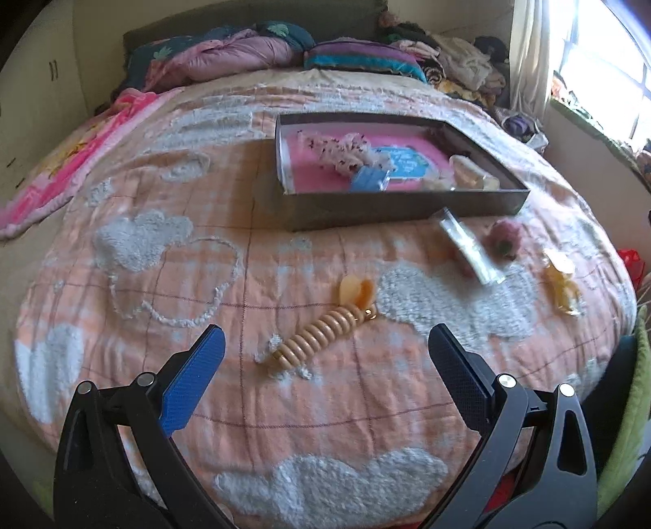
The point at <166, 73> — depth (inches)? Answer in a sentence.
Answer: The depth of the point at <166, 73> is 29.7 in.
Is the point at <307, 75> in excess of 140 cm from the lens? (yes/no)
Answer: No
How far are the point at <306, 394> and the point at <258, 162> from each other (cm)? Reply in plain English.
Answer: Straight-line distance, the point at <306, 394> to the point at <258, 162>: 26.5 cm.
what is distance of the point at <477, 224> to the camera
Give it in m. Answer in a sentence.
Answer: The distance between the lens and the point at <477, 224> is 0.236 m.
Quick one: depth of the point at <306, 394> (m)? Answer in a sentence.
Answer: The point at <306, 394> sits 0.138 m from the camera.
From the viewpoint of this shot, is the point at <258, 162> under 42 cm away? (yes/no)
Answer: Yes
